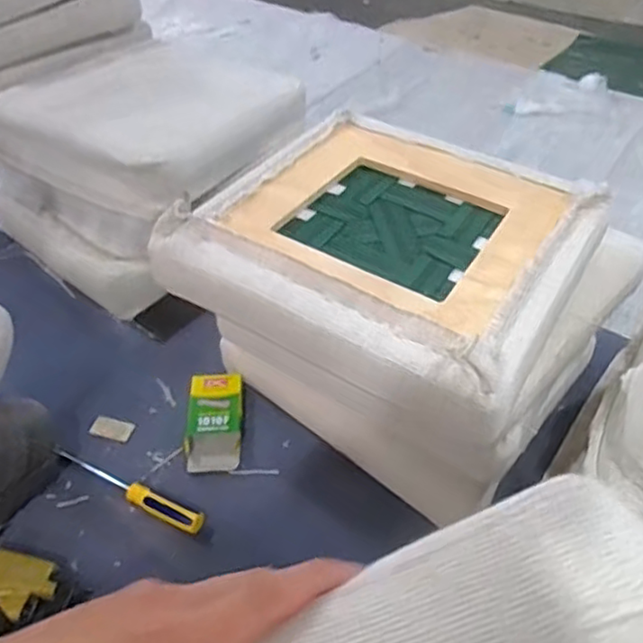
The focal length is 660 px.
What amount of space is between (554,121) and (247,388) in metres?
1.574

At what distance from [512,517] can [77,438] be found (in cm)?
85.6

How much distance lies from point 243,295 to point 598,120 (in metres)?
1.786

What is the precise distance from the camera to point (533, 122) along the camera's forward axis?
6.941ft

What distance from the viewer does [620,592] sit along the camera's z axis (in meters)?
0.263

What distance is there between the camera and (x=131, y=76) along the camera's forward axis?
1.388 m

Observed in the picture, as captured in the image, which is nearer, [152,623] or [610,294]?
[152,623]

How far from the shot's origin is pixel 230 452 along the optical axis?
96.9cm

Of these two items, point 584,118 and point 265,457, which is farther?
point 584,118

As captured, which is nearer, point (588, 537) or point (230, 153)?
point (588, 537)

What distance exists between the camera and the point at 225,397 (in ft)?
3.356

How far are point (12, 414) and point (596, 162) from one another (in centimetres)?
169.4

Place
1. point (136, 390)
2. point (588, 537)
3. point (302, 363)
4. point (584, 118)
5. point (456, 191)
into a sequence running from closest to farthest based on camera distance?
1. point (588, 537)
2. point (302, 363)
3. point (456, 191)
4. point (136, 390)
5. point (584, 118)

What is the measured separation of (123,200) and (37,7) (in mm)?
590

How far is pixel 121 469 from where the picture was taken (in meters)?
0.976

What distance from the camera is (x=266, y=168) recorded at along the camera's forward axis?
3.084 feet

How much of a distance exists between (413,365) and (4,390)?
732 millimetres

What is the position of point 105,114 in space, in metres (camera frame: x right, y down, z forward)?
(-0.413, -0.396, 1.257)

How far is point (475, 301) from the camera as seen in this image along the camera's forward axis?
727 mm

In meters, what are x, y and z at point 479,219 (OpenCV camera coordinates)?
(0.209, -0.135, 0.865)

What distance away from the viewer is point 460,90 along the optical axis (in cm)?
230.5

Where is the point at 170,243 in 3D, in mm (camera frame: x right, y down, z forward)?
(-185, -96, 806)

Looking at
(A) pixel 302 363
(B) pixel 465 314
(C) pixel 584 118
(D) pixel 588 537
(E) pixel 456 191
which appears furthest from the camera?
(C) pixel 584 118
